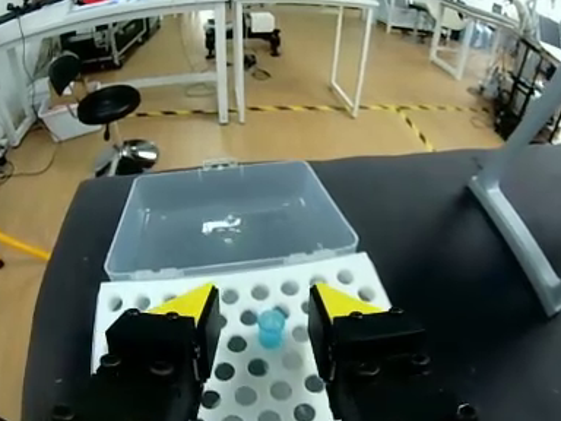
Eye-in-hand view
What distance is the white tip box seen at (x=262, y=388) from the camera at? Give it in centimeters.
Its depth is about 10.3 centimeters.
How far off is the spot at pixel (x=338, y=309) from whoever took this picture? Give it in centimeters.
I'd say 10.9 centimeters.
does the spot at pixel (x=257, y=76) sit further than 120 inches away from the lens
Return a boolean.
False
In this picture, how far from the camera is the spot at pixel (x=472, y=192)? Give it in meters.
0.281 meters or so.
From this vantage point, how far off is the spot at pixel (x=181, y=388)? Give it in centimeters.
The depth is 7.9 centimeters.
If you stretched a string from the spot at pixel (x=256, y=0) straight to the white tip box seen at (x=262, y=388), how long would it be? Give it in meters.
It's about 1.500 meters.
